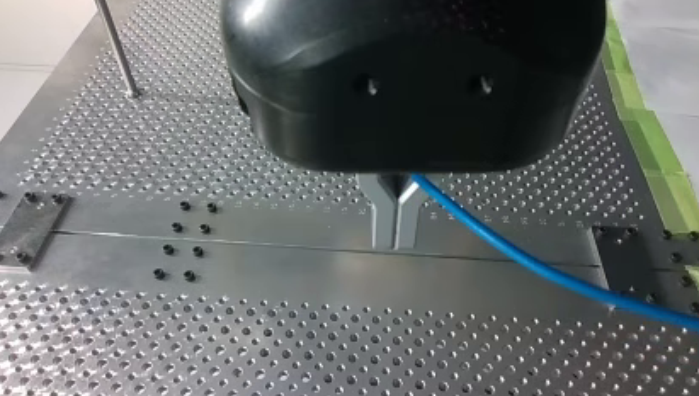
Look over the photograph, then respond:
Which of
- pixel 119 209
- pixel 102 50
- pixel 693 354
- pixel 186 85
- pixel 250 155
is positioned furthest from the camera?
pixel 102 50

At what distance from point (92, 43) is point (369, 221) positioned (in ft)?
1.752

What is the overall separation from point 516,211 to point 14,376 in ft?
1.692

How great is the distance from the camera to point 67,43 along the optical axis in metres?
1.771

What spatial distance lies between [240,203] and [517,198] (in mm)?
317

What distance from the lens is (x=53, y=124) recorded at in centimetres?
66.9

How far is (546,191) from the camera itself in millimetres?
601

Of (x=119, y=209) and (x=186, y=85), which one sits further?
(x=186, y=85)

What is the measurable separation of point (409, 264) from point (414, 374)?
4.64 inches

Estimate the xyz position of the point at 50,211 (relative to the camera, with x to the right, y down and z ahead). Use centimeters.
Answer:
(-32.6, 1.5, 56.9)

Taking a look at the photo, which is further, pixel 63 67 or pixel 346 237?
pixel 63 67

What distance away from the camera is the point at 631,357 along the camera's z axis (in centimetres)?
46.4

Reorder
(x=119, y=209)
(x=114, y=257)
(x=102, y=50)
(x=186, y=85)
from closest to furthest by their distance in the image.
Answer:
(x=114, y=257) → (x=119, y=209) → (x=186, y=85) → (x=102, y=50)

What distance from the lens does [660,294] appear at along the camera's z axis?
507 millimetres

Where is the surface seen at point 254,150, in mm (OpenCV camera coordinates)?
(-118, -59, 643)

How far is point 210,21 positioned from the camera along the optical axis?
0.840m

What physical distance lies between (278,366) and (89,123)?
423 mm

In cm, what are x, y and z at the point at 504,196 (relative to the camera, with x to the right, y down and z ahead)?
(17.9, -0.2, 59.5)

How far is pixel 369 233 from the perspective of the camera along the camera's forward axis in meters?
0.557

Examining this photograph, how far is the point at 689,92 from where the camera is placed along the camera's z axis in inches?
28.94

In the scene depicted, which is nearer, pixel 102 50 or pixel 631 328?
pixel 631 328

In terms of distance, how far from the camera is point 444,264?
53.1 centimetres

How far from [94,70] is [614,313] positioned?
0.729 metres
